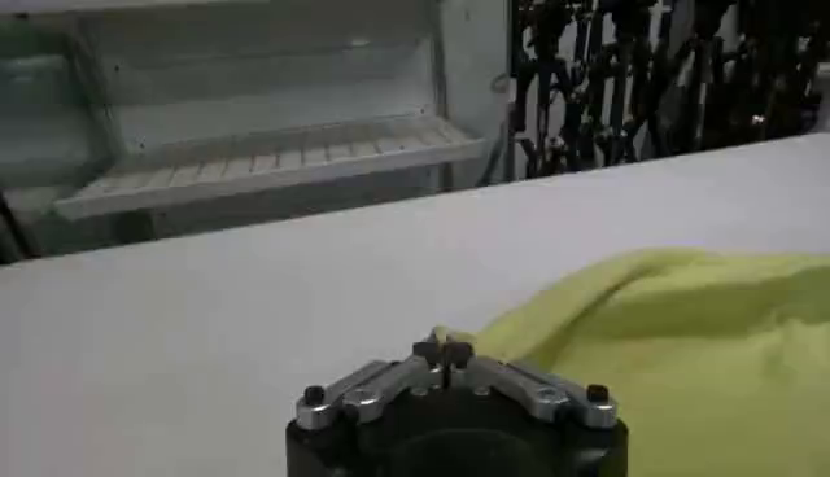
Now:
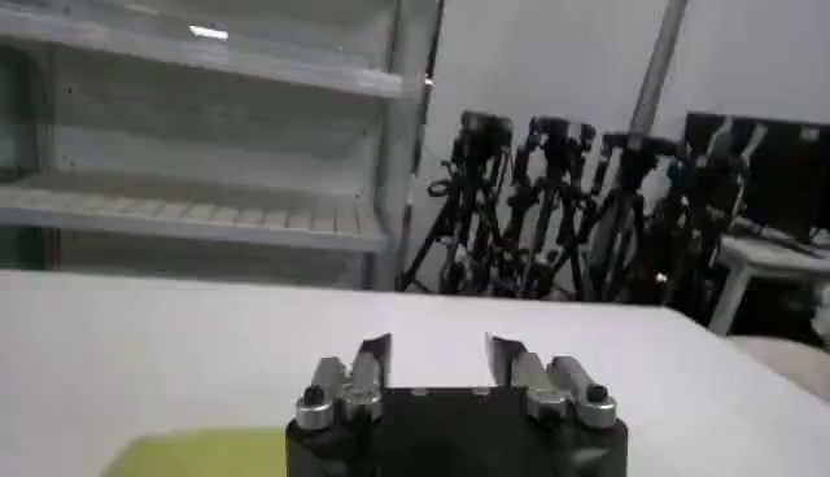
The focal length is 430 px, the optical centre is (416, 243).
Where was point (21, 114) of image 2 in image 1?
[82, 104]
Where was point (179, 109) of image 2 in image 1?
[227, 61]
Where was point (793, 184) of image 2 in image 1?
out of view
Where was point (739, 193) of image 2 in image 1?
out of view
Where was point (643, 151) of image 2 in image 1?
out of view
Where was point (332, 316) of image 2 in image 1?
[537, 204]
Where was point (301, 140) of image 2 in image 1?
[355, 64]
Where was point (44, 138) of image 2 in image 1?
[109, 125]
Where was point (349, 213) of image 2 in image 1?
[426, 128]
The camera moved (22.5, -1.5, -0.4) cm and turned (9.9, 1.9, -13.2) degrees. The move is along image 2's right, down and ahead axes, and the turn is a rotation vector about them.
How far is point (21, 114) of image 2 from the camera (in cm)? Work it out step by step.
Match in image 1: (82, 104)
Lens distortion: small
With the camera's turn undone = (82, 104) rotated by (-9.9, -1.9, 13.2) degrees = (109, 109)
Disparity in x = 109 - 21 = 88 px
Pixels from centre = 109 - 416 = -307 px
Depth = (focal length * move right - pixels from centre * move ahead) / disparity = (430 * 22.5 - (-307) * (-0.4)) / 88 = (9675 - 122.8) / 88 = 9552.2 / 88 = 108.5 cm
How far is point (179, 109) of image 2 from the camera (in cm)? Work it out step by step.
Match in image 1: (227, 61)
Lens distortion: small
With the camera's turn undone = (227, 61) rotated by (-9.9, -1.9, 13.2) degrees = (259, 104)
Disparity in x = 259 - 179 = 80 px
Pixels from centre = 259 - 416 = -157 px
Depth = (focal length * move right - pixels from centre * move ahead) / disparity = (430 * 22.5 - (-157) * (-0.4)) / 80 = (9675 - 62.8) / 80 = 9612.2 / 80 = 120.2 cm
